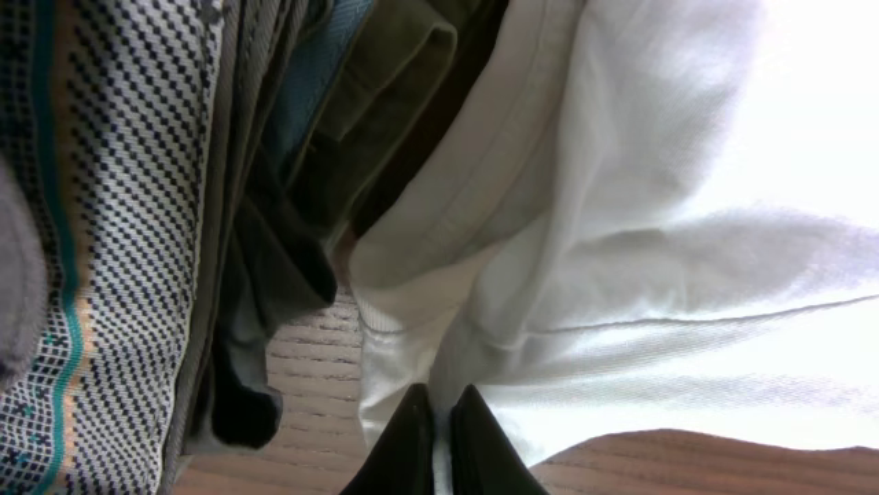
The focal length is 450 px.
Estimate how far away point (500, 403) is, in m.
0.134
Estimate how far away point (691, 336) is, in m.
0.135
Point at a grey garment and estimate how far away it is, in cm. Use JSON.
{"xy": [398, 63], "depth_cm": 9.3}
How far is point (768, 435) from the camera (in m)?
0.150
